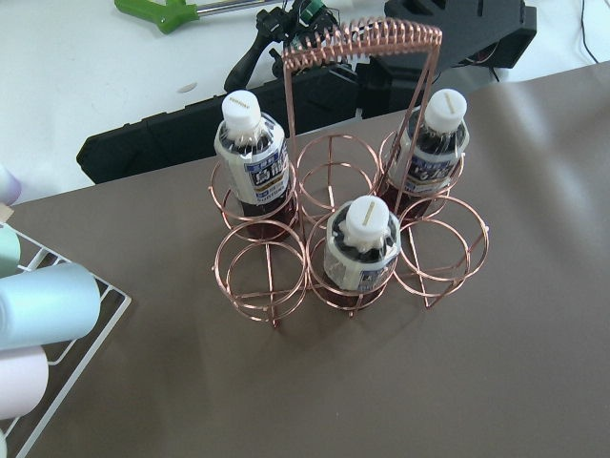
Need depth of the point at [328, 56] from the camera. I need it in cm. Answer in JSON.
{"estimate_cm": 24.6}
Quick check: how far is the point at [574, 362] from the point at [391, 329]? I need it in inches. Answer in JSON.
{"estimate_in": 7.9}
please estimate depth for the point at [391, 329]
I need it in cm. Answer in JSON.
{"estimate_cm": 50.5}
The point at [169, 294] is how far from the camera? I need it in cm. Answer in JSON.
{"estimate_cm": 52.8}
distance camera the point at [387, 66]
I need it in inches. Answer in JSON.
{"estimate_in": 24.3}
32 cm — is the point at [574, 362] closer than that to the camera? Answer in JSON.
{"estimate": false}
